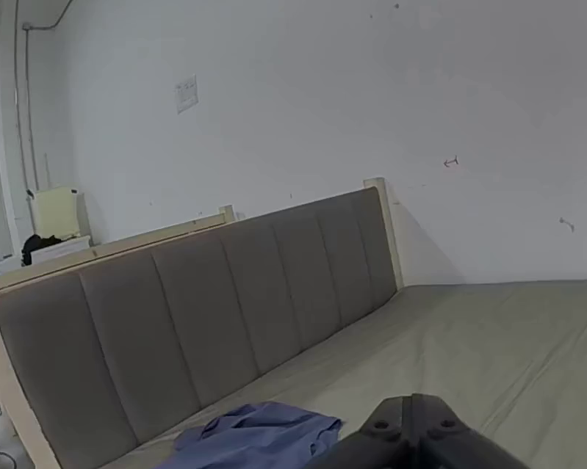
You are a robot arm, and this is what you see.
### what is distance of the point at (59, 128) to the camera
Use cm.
~418.6 cm.

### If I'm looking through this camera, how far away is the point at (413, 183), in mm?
~1307 mm.

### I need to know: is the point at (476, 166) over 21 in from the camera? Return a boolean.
True

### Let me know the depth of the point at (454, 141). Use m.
~1.174 m.

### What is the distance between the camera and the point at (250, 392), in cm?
~87.6 cm.

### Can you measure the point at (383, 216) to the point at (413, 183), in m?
~0.151 m.

